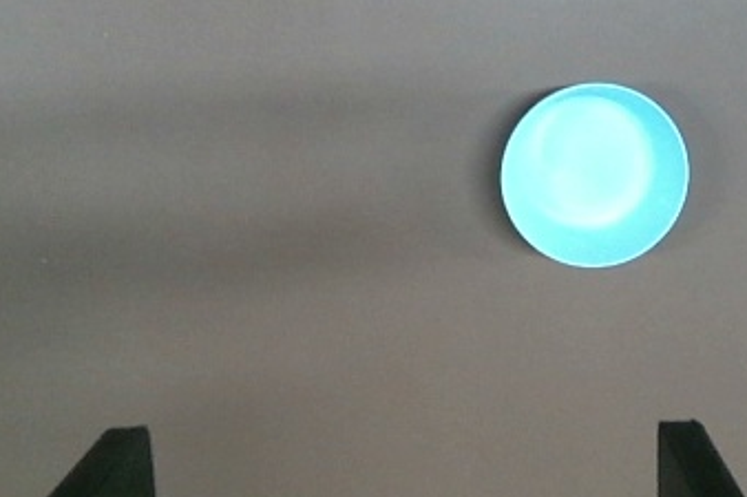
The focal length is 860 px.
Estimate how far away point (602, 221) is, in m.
0.58
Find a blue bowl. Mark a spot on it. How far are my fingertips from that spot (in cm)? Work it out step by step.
Where the fingertips would meet: at (406, 438), depth ≈ 16.4 cm
Blue bowl: at (591, 173), depth ≈ 57.9 cm
Ahead = object depth - fingertip depth = 57.9 - 16.4 = 41.5 cm
Right of the fingertips ≈ 9.7 cm
Down from the fingertips ≈ -2.9 cm
Distance = √(ahead² + right² + down²) = √(41.5² + 9.7² + (-2.9)²) = 42.7 cm
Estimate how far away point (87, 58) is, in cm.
57.6
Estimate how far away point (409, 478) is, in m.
0.62
